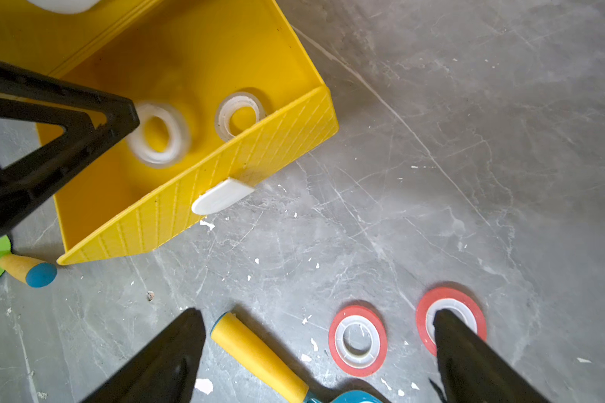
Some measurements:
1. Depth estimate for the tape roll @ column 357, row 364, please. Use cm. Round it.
23 centimetres
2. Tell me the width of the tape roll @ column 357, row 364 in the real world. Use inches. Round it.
2 inches
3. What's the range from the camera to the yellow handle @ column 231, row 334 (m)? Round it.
0.24 metres
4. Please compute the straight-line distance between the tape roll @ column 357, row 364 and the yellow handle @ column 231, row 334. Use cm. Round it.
12 centimetres
